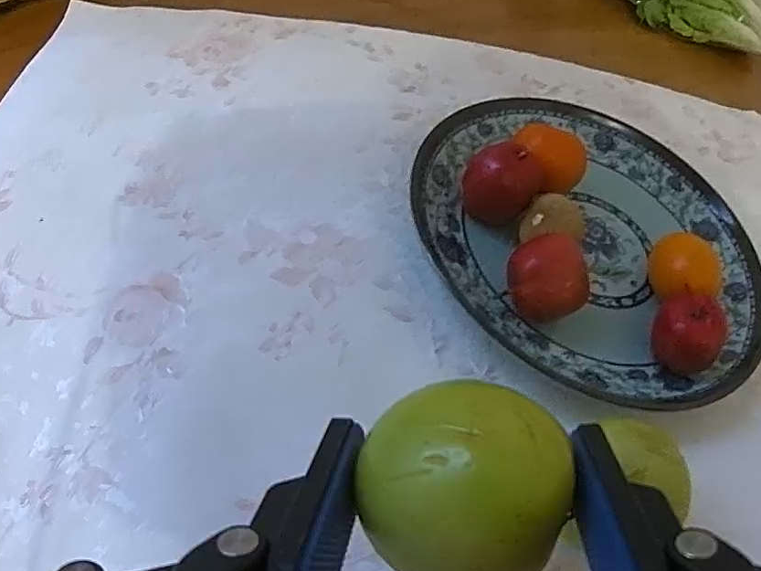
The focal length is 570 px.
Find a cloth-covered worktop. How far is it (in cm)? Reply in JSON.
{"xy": [120, 262], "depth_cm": 18.2}
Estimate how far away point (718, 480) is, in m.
0.201
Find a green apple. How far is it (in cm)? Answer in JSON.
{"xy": [464, 486], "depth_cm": 9.3}
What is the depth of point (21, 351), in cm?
15.0
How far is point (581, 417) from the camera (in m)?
0.201
